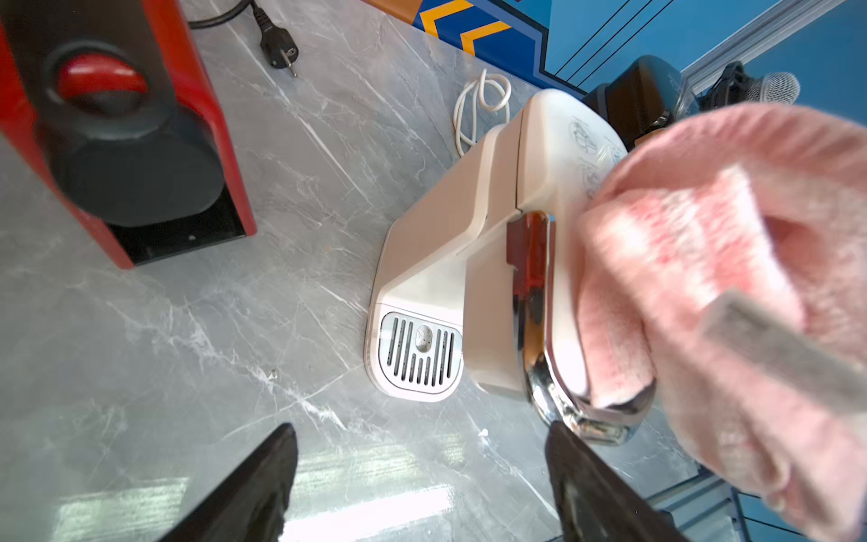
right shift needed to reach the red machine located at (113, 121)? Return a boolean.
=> false
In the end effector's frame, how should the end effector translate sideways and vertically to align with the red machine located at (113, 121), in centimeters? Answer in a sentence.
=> The in-plane displacement from the gripper axis to the red machine located at (113, 121) amounts to 11.1 centimetres to the left and 8.3 centimetres up.
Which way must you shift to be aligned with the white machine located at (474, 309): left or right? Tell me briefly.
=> Right, I think.
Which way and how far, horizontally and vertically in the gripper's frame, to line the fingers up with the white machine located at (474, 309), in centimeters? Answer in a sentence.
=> You'd move 3.3 centimetres to the right and 2.5 centimetres down.
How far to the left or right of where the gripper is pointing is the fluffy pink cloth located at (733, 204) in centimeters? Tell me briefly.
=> Best guess: 9.1 centimetres to the right.
